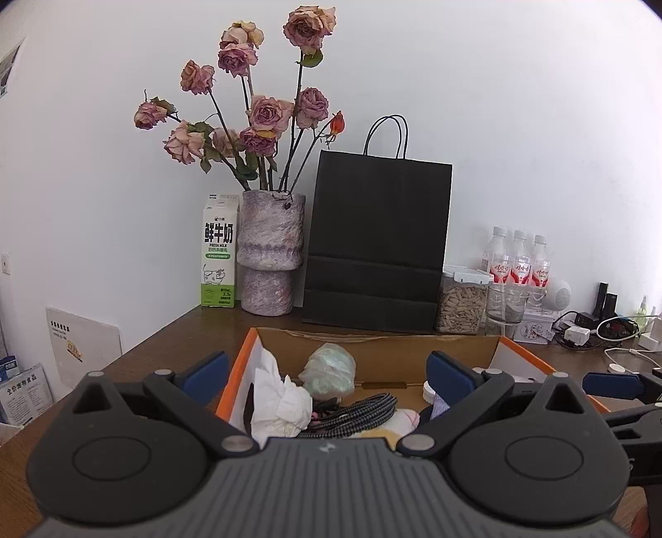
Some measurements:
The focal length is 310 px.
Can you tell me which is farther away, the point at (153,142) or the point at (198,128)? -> the point at (153,142)
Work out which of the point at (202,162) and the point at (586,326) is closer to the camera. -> the point at (202,162)
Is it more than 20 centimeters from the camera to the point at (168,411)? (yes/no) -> no
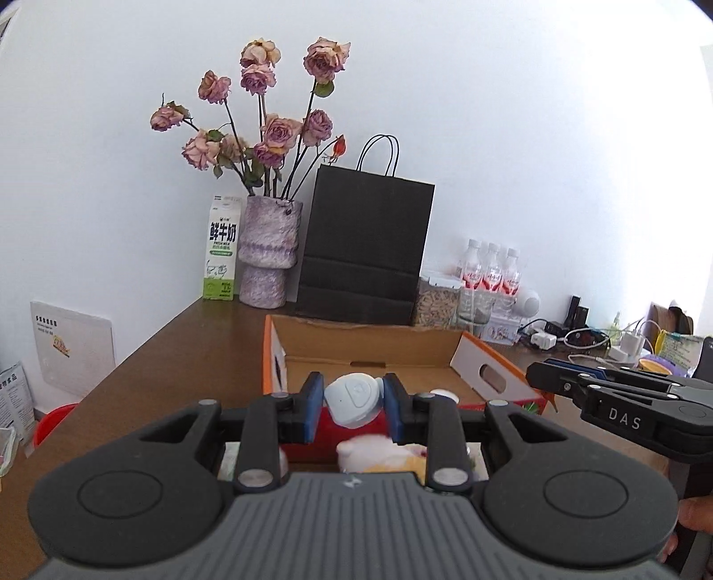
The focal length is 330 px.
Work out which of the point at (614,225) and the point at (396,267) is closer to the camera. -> the point at (396,267)
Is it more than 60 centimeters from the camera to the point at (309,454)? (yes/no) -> no
